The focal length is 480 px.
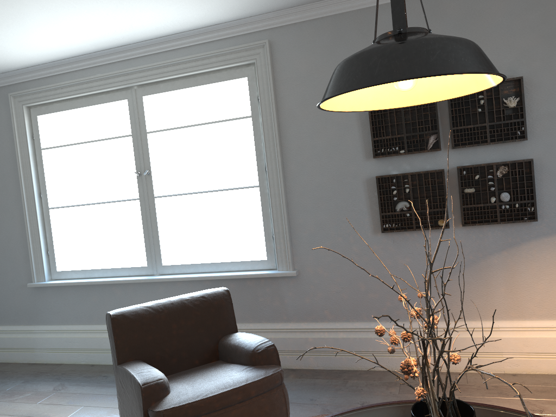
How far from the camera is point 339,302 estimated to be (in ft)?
12.1

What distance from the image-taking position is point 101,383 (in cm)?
392

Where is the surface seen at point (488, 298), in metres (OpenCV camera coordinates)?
(1.47, 0.65, 3.35)

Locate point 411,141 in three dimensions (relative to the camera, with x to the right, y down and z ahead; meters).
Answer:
(0.94, -0.45, 3.37)

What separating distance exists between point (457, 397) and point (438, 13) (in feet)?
8.36

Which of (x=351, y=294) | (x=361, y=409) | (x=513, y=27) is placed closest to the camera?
(x=361, y=409)

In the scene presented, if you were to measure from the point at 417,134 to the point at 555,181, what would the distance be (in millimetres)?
936

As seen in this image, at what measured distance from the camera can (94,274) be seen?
4.42 meters

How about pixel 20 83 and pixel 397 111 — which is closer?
pixel 397 111

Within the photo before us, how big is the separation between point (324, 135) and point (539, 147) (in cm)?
145

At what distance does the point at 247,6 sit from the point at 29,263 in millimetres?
3150

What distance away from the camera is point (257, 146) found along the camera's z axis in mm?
3835

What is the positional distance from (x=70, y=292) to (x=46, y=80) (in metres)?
1.96

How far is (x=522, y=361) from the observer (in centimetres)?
327

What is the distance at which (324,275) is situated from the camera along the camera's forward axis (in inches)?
146

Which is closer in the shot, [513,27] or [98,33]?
[513,27]

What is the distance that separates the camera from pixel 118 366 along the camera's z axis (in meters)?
2.82

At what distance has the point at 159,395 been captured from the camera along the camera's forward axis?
2415mm

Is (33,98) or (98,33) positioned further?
(33,98)

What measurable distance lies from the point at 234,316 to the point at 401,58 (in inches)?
96.1

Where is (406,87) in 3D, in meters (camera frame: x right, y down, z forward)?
(0.35, -0.32, 1.32)

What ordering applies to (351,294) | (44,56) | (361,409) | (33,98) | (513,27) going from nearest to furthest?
(361,409) < (513,27) < (351,294) < (44,56) < (33,98)

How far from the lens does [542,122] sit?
316 centimetres
